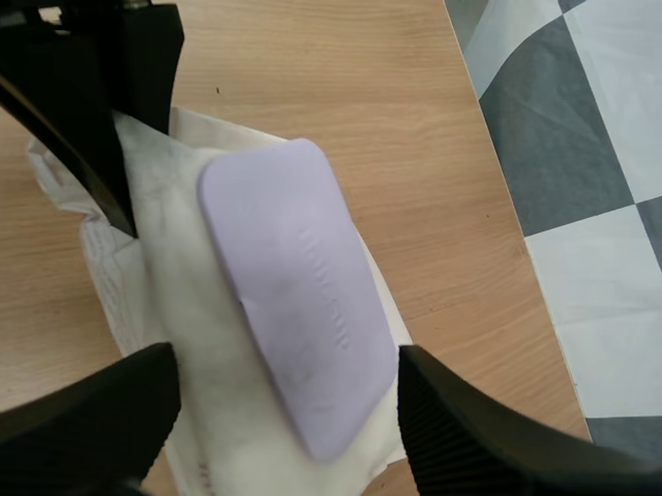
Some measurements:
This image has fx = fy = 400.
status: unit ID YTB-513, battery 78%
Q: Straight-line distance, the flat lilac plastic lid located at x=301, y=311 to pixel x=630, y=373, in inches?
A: 11.9 inches
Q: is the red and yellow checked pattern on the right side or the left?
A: Right side, but it's grey and white.
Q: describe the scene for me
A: A flat lilac piece with rounded corners and raised lettering is lying on crumpled white material on a wood-grain surface. Black gripper parts come in from the left and the bottom of the view. A grey and white checked area is visible on the right.
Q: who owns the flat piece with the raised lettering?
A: Can't tell who owns it from a photo.
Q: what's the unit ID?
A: YTB-513
